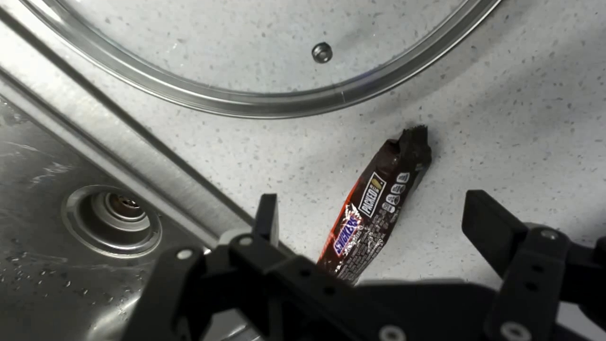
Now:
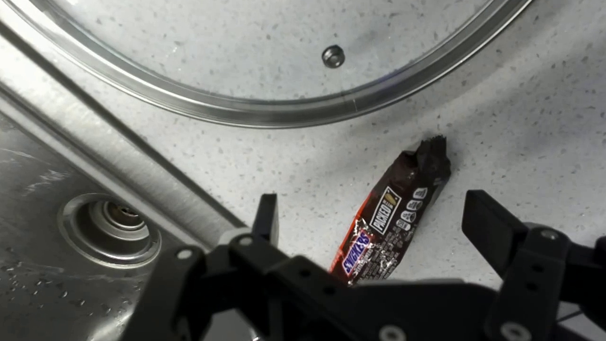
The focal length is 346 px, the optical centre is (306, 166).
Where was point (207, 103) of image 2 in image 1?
[207, 96]
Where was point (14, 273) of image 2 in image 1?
[19, 263]
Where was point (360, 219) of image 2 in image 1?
[349, 204]
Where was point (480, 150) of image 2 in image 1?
[459, 138]
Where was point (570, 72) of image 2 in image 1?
[539, 66]
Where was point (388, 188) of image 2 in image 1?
[374, 174]
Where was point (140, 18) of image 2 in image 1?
[146, 17]
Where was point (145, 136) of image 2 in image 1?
[149, 127]
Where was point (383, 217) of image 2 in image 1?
[370, 200]
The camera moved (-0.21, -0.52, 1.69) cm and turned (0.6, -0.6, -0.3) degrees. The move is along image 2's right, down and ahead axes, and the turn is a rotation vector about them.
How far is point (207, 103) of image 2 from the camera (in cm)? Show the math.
In image 1: (207, 96)
Lens distortion: small
Corrected for the turn = (207, 96) rotated by (-0.6, 0.6, 0.3) degrees = (211, 99)
Disparity in x = 211 - 207 = 4 px, too small to triangulate
Depth ≈ 18.0 cm
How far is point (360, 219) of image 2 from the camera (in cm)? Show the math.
In image 1: (349, 204)
Lens distortion: small
Corrected for the turn = (349, 204) rotated by (-0.6, 0.6, 0.3) degrees = (353, 208)
Disparity in y = 208 - 219 = -11 px
Pixels from centre = 208 - 166 = 42 px
Depth = (focal length × move down - pixels from centre × move ahead) / disparity = (346 × (-0.52) - 42 × 1.69) / (-11) = (-179.92 - 70.98) / (-11) = -250.9 / (-11) = 22.8 cm
